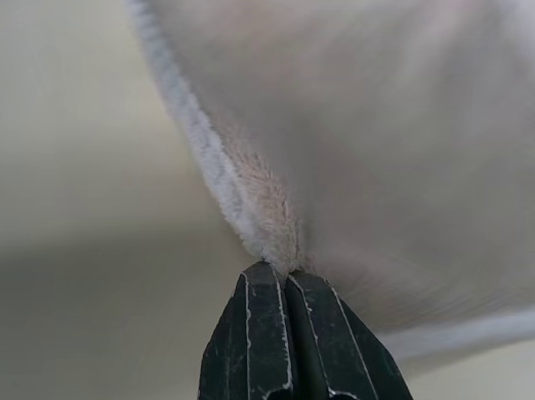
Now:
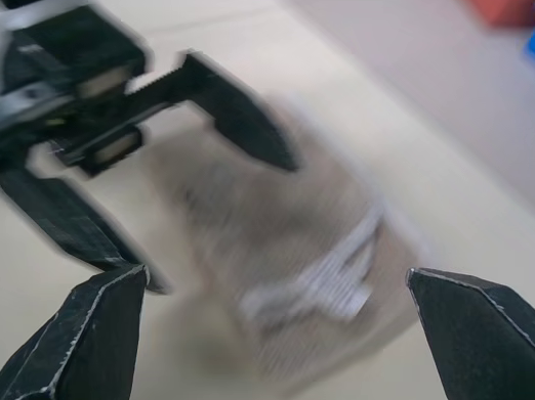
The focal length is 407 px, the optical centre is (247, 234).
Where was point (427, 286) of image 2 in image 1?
on the gripper
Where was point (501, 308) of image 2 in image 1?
on the gripper
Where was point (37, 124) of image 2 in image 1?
out of view
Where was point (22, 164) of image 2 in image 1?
moved
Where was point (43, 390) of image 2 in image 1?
on the gripper
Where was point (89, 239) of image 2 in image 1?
moved
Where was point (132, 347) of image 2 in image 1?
on the gripper
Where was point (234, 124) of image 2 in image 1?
moved
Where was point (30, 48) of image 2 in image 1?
out of view
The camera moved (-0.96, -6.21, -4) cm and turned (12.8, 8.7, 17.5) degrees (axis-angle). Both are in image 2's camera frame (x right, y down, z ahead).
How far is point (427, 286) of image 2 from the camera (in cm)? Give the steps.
Same point in image 1: it moves with the camera, so can't triangulate
Depth by eye ≈ 9.4 cm
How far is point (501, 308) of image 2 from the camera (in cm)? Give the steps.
Same point in image 1: it moves with the camera, so can't triangulate
Depth by eye ≈ 7.0 cm
